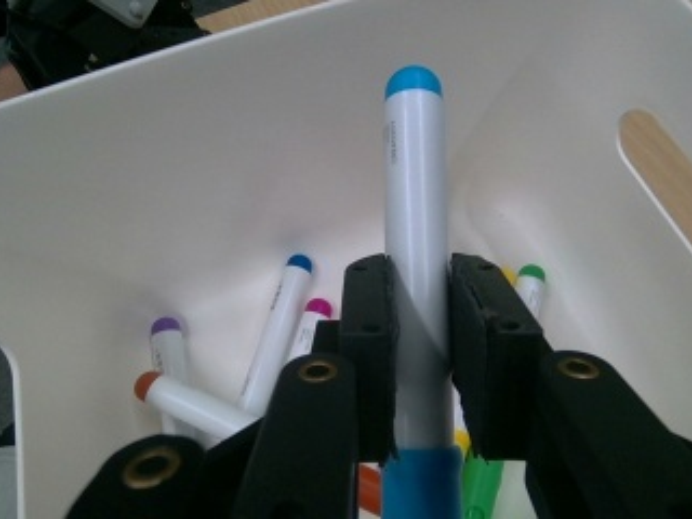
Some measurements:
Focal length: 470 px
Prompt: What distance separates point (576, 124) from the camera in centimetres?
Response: 20.0 cm

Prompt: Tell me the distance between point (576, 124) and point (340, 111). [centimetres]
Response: 10.4 cm

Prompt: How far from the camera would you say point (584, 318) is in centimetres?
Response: 23.6 cm

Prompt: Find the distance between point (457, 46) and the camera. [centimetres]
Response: 18.6 cm

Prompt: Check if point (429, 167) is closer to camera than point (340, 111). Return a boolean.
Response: True

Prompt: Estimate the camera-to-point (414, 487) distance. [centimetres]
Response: 9.0 cm

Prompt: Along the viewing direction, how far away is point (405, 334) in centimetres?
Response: 9.5 cm

